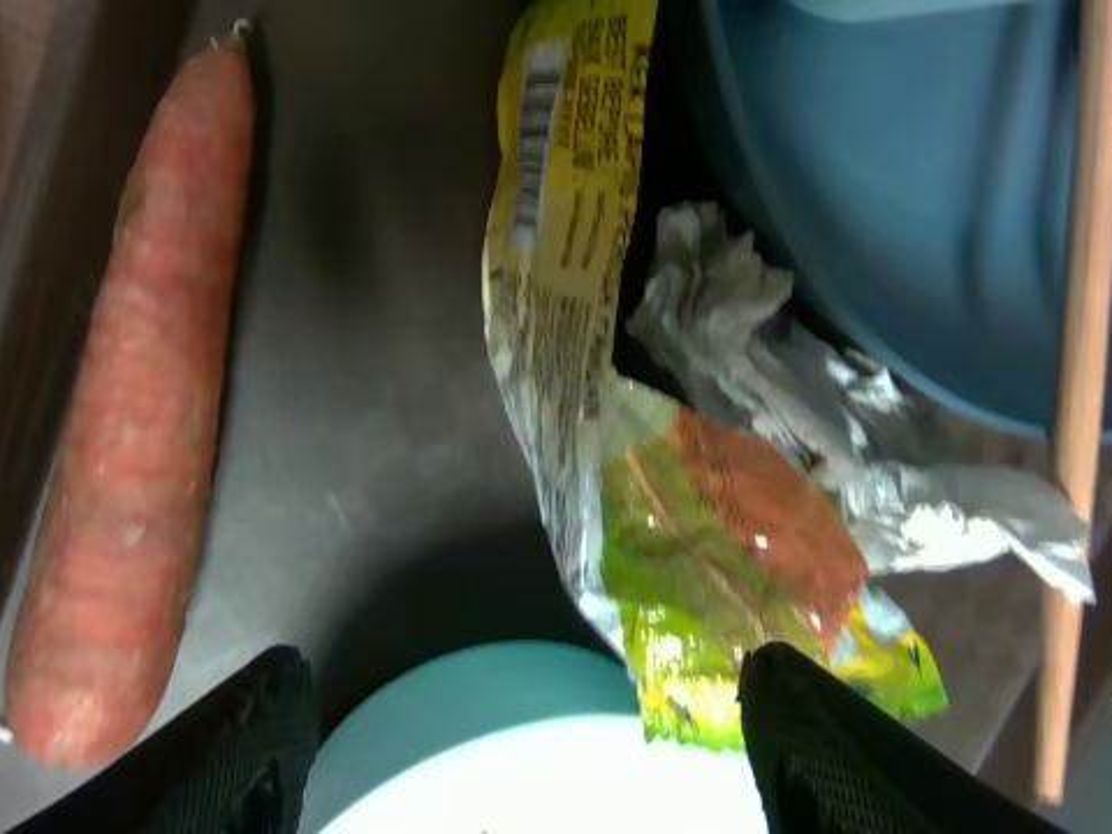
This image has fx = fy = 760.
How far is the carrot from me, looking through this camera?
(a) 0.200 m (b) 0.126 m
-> b
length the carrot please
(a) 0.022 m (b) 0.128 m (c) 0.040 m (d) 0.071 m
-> b
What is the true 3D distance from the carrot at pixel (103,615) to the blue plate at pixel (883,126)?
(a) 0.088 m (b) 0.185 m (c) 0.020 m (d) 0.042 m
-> b
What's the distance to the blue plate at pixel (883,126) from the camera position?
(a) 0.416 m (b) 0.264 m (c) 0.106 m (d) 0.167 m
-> d
